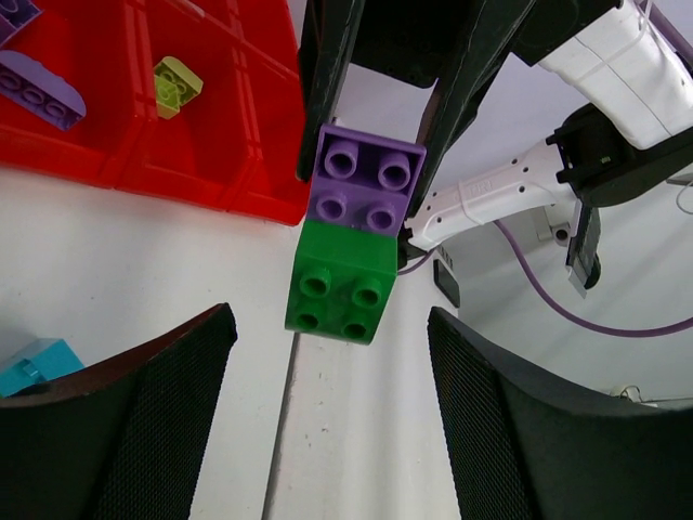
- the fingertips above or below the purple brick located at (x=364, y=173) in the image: Below.
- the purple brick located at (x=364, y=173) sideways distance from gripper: Right by 1 cm.
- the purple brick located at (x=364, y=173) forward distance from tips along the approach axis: 2 cm.
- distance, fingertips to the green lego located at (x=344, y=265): 3 cm.
